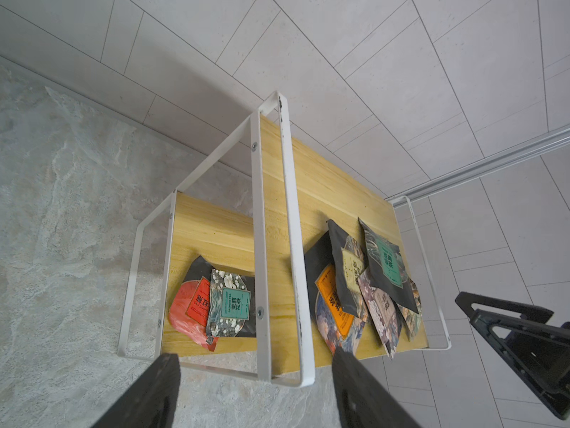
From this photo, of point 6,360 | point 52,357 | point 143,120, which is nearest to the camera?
point 6,360

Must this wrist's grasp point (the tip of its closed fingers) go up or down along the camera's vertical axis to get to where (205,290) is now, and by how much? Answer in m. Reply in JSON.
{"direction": "down", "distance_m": 0.037}

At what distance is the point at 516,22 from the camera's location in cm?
43.7

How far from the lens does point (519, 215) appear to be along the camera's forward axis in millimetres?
690

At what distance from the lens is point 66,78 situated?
1.305 feet

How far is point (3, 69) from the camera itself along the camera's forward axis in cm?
33.4

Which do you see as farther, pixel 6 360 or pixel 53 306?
pixel 53 306

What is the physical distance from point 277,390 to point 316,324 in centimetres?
45.3

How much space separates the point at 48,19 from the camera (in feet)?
1.196

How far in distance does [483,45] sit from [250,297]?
0.556 m

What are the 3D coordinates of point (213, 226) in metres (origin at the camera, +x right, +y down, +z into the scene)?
(-0.107, 0.018, 0.338)

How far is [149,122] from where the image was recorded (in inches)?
19.42

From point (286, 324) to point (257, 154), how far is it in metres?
0.123

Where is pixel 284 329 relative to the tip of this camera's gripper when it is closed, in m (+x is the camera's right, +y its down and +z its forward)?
(0.010, 0.017, 0.064)

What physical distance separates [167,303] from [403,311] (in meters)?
0.272

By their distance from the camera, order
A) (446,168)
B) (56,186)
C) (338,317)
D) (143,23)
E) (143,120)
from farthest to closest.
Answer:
(446,168), (143,120), (143,23), (56,186), (338,317)

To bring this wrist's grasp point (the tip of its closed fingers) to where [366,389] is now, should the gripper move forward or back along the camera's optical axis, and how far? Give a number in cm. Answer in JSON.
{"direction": "back", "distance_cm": 2.2}

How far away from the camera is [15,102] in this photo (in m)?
0.333

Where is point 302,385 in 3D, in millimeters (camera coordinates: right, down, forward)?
(9, 87, 128)

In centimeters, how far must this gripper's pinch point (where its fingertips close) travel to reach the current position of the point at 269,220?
9.8

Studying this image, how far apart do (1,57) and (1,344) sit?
0.408 meters

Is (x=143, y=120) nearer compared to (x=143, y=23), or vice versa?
(x=143, y=23)

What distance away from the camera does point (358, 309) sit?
21.9 cm

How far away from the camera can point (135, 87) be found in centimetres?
45.3

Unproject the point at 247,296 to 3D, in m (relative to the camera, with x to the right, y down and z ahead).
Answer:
(-0.055, 0.111, 0.332)

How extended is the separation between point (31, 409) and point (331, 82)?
66.7cm

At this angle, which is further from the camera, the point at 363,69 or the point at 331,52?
the point at 363,69
